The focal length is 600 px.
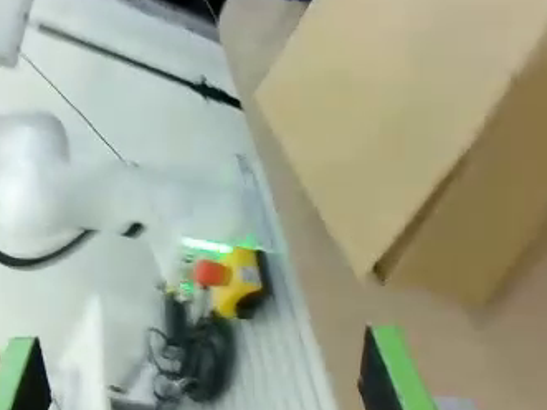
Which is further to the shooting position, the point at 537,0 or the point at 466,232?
the point at 466,232

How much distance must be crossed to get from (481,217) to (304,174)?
139mm

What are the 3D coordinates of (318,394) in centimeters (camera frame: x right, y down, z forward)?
(5.7, 22.7, 69.8)

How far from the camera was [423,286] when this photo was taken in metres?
0.350

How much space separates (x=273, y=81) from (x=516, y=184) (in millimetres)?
251

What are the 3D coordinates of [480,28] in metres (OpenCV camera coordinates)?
(0.115, -0.093, 0.305)

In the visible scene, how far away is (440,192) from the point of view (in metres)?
0.312

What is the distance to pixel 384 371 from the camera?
0.411 ft

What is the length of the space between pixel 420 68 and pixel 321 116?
0.102 meters

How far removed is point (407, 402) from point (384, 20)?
1.065 feet

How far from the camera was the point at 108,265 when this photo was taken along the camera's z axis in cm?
247.6

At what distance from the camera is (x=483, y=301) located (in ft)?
1.203

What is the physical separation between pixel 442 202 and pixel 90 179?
614 mm

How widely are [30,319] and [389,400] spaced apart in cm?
275.2

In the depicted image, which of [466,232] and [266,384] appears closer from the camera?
[466,232]

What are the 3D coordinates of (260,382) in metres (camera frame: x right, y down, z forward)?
(-0.015, 0.249, 0.816)

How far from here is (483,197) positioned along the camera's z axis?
0.319 m

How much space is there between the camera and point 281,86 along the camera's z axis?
493mm

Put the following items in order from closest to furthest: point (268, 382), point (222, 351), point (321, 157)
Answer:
point (321, 157) < point (268, 382) < point (222, 351)

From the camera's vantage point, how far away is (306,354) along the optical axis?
2.440 ft

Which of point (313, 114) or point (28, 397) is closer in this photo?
point (28, 397)

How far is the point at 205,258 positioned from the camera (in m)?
0.849

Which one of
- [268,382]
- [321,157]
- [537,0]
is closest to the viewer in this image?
[537,0]
